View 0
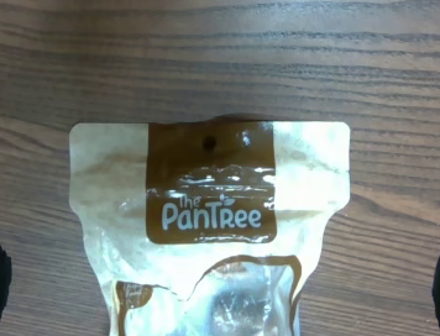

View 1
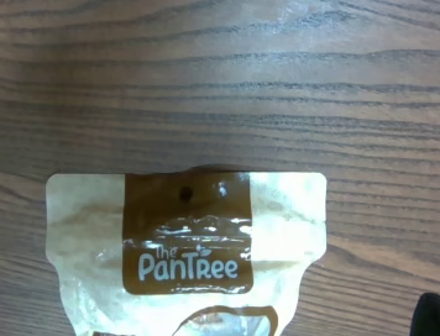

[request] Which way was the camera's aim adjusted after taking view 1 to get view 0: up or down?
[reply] down
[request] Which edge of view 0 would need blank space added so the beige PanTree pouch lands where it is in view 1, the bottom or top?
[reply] top
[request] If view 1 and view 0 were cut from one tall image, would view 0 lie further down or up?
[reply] down
